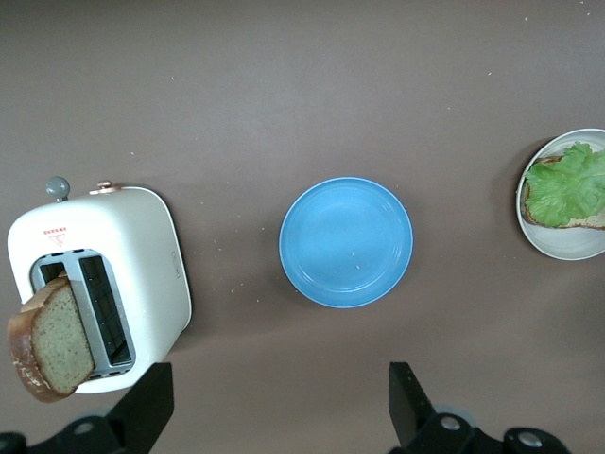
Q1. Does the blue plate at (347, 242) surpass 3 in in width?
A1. Yes

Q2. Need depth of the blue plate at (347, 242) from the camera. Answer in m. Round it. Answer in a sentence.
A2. The estimated depth of the blue plate at (347, 242) from the camera is 0.56 m.

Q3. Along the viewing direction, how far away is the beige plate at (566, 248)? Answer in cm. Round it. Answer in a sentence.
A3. The beige plate at (566, 248) lies at roughly 57 cm from the camera.

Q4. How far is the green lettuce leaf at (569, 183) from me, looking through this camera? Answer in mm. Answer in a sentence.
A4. Looking through the camera, the green lettuce leaf at (569, 183) is about 528 mm away.

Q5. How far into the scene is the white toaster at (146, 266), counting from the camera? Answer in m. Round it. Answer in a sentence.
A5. The depth of the white toaster at (146, 266) is 0.42 m.

